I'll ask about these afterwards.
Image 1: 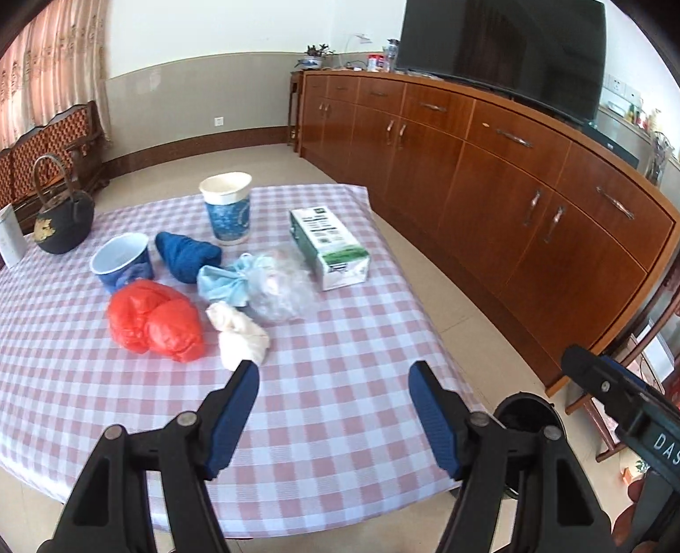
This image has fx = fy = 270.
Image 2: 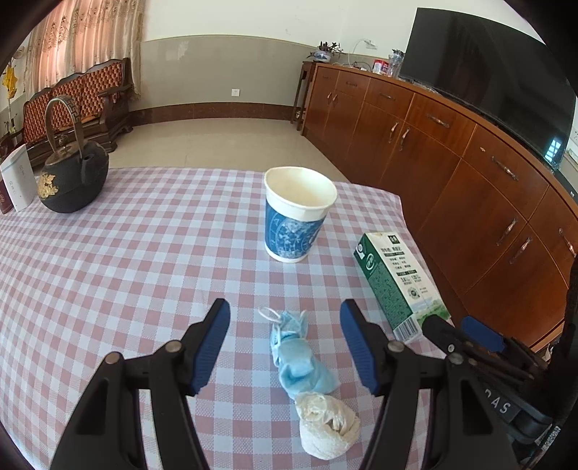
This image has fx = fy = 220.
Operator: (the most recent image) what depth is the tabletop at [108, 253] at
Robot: Maybe 204 mm.
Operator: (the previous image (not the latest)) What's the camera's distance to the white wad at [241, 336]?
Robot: It's 205 mm away.
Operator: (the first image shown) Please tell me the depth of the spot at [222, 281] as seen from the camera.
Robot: Around 249 mm.
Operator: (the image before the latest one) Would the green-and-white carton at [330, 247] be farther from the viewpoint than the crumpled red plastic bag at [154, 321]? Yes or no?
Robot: Yes.
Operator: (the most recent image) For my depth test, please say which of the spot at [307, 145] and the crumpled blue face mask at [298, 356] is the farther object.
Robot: The spot at [307, 145] lies farther out.
